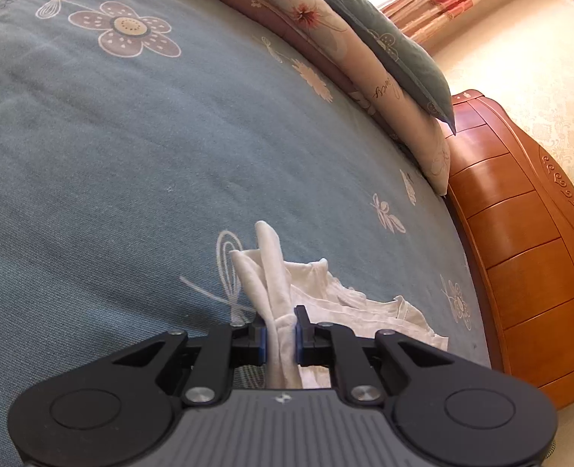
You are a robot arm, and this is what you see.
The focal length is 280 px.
Is the point at (471, 178) nearer than 80 inches to the camera or not? (Y/N) Y.
closer to camera: the point at (445, 339) or the point at (348, 72)? The point at (445, 339).
Okay, how far behind the point at (279, 460) does the point at (458, 194) sit? Write numbers in words. Forty-three inches.
